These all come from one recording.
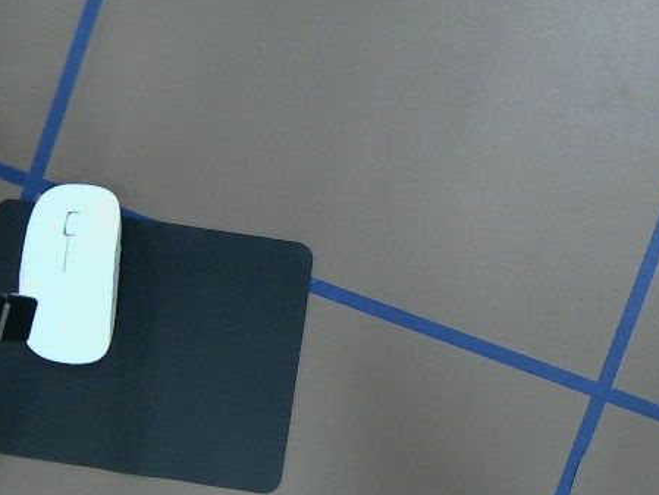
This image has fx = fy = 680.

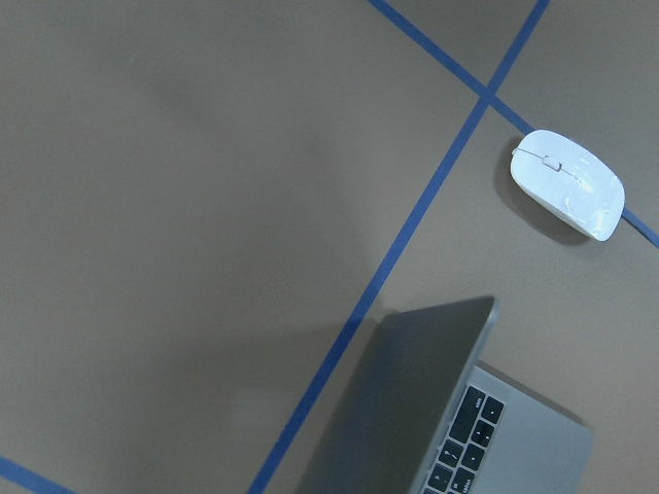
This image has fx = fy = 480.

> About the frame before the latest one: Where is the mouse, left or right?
left
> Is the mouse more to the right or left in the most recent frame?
right
